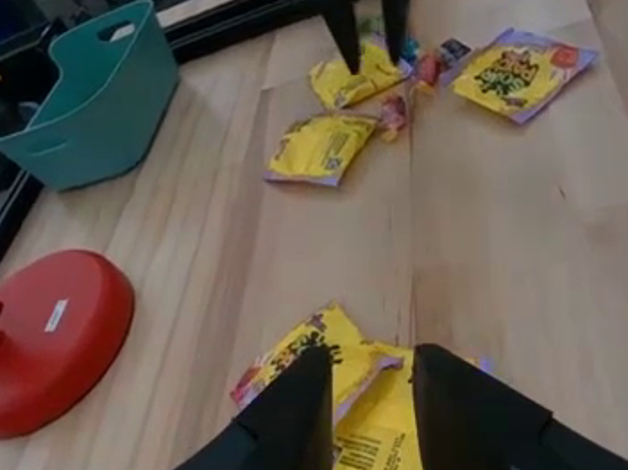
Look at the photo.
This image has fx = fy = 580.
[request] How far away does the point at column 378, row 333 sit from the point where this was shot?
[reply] 31.4 centimeters.
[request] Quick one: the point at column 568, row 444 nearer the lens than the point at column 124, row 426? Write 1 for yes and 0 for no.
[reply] 1
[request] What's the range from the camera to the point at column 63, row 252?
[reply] 44.3 centimeters.
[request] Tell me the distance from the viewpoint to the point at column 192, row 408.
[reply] 32.8 centimeters.
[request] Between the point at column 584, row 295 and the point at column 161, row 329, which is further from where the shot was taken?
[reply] The point at column 161, row 329.
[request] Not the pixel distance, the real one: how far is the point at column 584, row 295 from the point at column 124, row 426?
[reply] 26.6 centimeters.
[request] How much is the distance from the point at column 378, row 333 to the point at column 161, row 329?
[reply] 15.3 centimeters.
